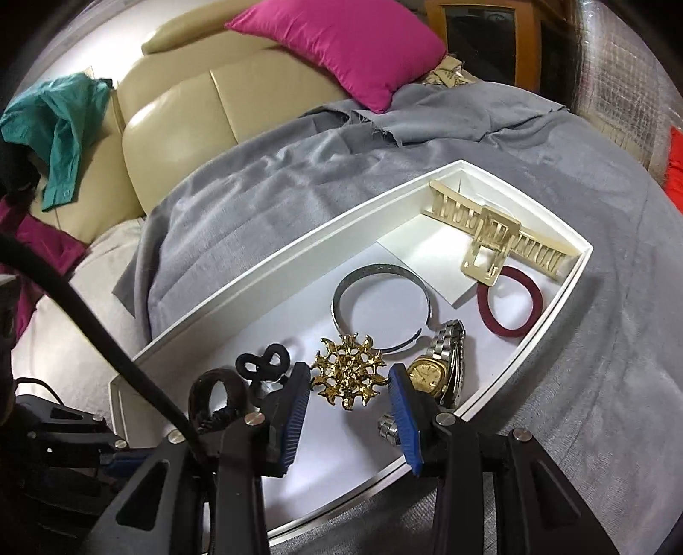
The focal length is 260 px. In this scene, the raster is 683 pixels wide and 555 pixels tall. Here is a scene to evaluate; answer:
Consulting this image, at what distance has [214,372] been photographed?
0.492ft

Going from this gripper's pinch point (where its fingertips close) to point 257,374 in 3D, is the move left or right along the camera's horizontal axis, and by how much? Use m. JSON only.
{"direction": "left", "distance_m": 0.052}

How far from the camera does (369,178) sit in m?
0.287

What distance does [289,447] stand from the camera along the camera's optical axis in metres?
0.073

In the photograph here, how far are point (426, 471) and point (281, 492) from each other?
0.306 feet

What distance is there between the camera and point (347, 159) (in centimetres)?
32.8

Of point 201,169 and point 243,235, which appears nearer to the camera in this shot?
point 243,235

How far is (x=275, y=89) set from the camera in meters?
0.354

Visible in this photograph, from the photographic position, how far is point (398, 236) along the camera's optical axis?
19.7 cm

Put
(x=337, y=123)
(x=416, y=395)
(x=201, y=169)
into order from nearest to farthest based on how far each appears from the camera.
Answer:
1. (x=416, y=395)
2. (x=201, y=169)
3. (x=337, y=123)

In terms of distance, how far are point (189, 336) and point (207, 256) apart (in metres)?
0.129

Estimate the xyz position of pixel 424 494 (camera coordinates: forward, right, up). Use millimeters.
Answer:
(90, 35, -87)

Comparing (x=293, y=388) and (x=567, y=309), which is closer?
(x=293, y=388)

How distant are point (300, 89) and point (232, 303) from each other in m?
0.447

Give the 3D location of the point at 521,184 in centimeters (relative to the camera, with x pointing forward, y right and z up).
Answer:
(23.4, 20.5, 13.5)

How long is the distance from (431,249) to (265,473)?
0.565 ft

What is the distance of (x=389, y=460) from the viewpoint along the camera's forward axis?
11.6 cm

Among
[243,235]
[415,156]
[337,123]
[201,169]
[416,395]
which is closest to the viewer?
[416,395]

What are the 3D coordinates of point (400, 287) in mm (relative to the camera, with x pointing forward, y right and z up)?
(172, 36, 9)

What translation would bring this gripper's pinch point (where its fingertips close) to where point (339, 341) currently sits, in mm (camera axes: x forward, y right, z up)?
(28, -6, 12)

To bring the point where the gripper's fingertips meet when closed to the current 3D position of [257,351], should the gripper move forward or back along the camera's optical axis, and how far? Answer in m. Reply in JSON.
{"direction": "forward", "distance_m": 0.034}

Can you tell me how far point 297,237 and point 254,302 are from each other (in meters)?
0.091

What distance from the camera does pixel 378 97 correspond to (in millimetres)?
345

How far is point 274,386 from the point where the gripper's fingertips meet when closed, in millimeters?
48

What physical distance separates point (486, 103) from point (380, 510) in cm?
57.2

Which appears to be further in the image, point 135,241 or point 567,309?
point 135,241

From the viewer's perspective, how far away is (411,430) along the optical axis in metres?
0.076
